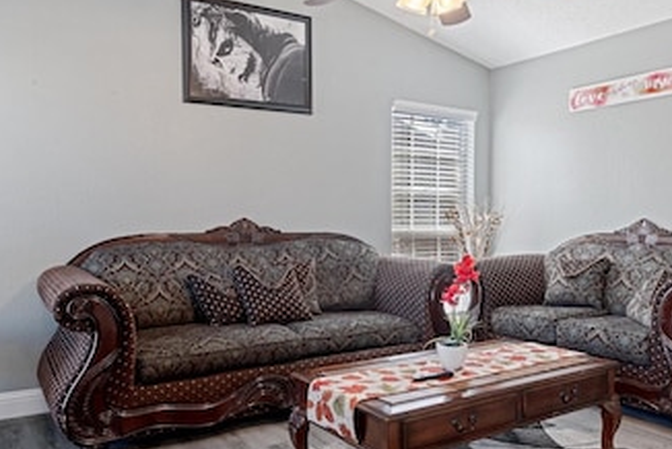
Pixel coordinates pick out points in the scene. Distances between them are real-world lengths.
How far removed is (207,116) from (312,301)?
4.67 ft

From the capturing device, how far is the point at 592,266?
405cm

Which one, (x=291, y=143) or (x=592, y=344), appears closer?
(x=592, y=344)

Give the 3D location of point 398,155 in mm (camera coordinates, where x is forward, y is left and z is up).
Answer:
(4998, -533, 579)

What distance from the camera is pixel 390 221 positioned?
4892 millimetres

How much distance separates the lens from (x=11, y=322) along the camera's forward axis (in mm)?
3524

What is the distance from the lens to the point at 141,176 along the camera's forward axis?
12.6 ft

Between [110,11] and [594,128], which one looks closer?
[110,11]

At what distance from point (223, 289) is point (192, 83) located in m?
1.39

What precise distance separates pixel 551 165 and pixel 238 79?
8.62 ft

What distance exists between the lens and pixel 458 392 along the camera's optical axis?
7.28 feet

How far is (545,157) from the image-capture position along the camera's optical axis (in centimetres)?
497

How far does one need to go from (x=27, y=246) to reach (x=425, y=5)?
264cm

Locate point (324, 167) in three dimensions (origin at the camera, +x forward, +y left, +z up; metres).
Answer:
(4.54, 0.08, 0.43)

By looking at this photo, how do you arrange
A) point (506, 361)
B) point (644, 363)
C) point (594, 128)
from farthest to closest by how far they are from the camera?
point (594, 128), point (644, 363), point (506, 361)

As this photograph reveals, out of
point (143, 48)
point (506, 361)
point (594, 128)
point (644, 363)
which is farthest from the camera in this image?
point (594, 128)

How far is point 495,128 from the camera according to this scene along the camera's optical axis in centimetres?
544

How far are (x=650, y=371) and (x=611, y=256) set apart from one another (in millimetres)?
1092

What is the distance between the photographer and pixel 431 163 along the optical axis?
520 cm

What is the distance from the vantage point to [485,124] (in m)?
5.48

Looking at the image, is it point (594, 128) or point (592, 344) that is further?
point (594, 128)

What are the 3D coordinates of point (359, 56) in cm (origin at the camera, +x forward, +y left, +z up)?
(469, -19, 132)

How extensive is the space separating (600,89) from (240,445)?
11.7 ft
